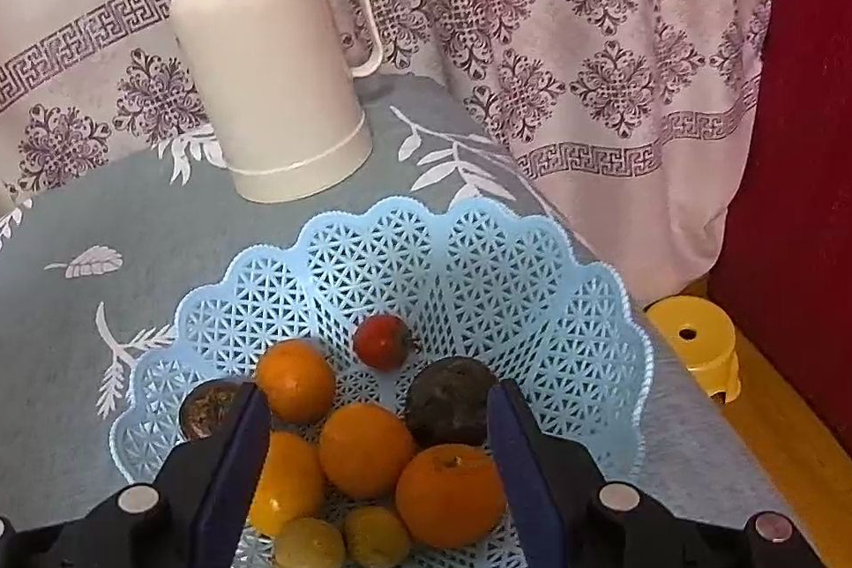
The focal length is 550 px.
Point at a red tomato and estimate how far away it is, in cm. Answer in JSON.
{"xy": [382, 341], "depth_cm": 25.3}
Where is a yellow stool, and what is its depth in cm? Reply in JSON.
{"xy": [693, 335], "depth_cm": 89.8}
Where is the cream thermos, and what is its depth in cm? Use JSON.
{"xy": [265, 53], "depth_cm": 36.1}
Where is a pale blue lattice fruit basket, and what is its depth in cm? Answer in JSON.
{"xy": [526, 273], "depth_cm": 24.3}
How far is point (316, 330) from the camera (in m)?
0.28
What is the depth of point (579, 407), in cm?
19.5
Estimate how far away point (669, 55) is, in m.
0.72
